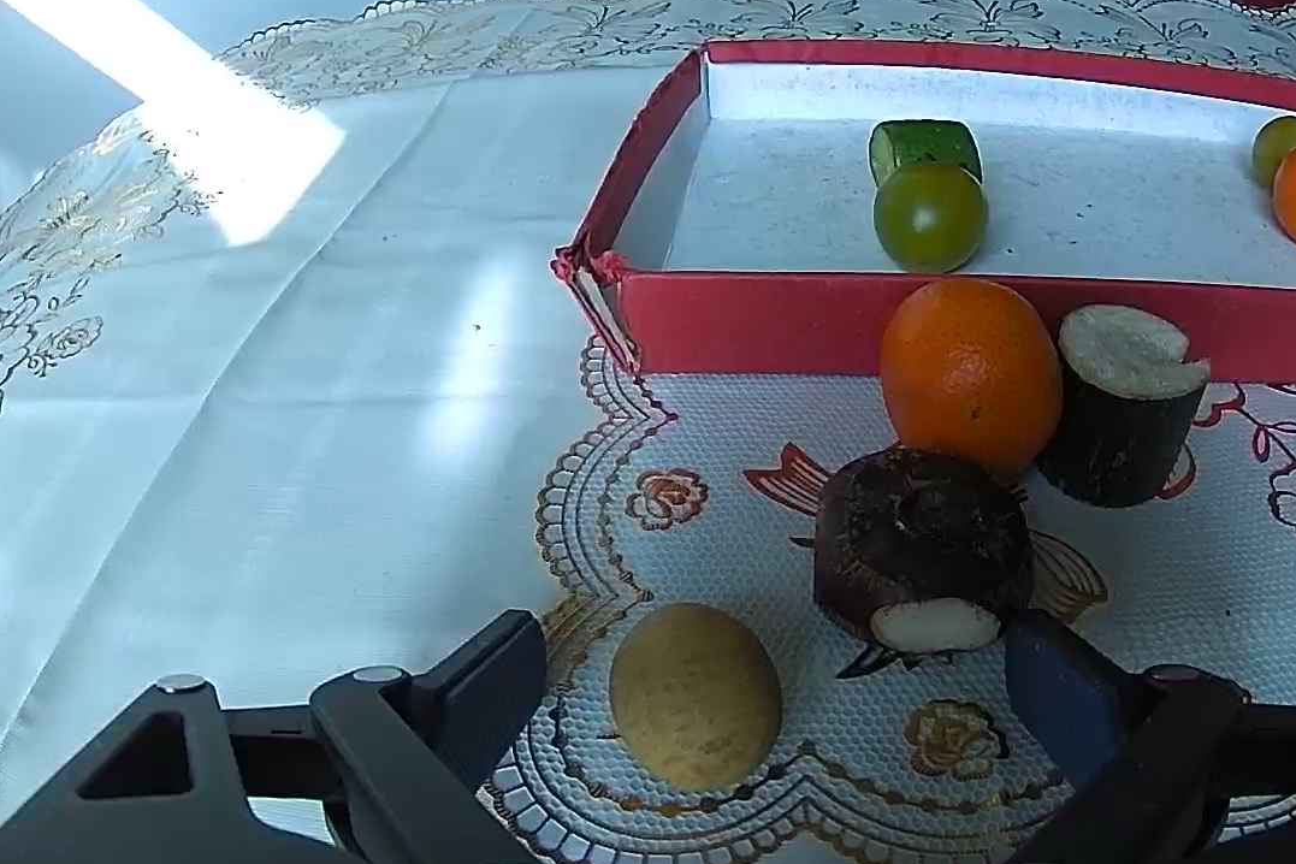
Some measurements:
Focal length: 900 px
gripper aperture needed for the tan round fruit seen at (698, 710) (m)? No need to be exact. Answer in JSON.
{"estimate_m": 0.03}

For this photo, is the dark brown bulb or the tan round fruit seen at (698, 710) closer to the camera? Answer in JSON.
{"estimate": "tan round fruit"}

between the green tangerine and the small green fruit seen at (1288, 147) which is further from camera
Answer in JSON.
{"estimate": "small green fruit"}

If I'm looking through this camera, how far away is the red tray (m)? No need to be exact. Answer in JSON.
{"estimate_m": 0.20}

